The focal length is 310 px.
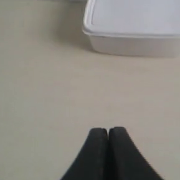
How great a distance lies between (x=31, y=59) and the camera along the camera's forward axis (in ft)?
1.900

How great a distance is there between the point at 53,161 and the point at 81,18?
0.288 meters

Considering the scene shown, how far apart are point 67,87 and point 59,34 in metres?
0.127

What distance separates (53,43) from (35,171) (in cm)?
24.2

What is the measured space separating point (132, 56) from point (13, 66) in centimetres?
22.2

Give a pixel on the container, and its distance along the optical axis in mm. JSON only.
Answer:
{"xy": [142, 12], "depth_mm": 496}

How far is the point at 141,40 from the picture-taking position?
0.487m

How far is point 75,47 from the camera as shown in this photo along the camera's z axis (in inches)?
22.57

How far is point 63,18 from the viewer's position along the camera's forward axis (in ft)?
2.031

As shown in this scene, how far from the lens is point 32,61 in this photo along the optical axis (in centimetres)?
57.7

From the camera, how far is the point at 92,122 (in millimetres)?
487

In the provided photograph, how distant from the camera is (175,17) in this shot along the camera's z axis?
47.7 centimetres

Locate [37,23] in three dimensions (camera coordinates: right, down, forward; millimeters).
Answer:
(-109, -137, 626)

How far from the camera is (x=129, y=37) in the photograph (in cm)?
48.6

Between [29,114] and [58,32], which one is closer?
[29,114]

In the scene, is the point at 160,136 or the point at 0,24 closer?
the point at 160,136

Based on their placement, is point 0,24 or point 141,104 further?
point 0,24

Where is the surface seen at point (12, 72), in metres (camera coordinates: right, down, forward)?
(-0.143, -0.033, 0.572)
